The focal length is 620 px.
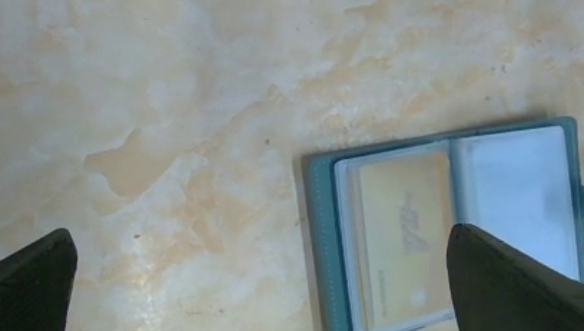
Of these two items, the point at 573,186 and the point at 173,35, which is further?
the point at 573,186

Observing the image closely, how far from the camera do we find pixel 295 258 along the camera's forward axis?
0.324m

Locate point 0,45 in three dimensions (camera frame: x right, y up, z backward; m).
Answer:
(-0.132, 0.055, -0.274)

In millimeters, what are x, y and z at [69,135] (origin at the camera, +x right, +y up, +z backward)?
(-105, 14, -286)

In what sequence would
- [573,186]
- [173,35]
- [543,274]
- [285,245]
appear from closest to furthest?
[543,274]
[173,35]
[285,245]
[573,186]

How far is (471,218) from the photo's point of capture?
341 mm

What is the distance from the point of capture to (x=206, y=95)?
11.95 inches

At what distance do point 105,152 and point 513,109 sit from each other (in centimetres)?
22.6

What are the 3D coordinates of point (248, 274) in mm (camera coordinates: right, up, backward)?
(-23, -56, -317)

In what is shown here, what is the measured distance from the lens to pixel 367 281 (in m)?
0.323

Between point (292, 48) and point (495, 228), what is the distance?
0.486 ft

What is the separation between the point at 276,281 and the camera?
32.2 cm

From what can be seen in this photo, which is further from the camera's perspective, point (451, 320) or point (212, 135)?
point (451, 320)

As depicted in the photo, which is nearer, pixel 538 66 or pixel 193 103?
pixel 193 103

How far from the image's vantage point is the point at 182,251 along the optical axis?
0.306m

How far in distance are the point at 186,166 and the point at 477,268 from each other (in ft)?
0.645

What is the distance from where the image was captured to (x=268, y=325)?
1.060 feet

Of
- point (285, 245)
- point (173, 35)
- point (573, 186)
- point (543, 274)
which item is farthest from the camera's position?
point (573, 186)

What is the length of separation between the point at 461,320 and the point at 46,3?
0.231 m

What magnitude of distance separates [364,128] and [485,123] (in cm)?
7.4

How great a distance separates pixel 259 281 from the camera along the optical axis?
32.0 cm

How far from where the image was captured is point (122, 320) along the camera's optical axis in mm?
300

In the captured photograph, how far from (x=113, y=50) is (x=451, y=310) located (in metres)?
0.223
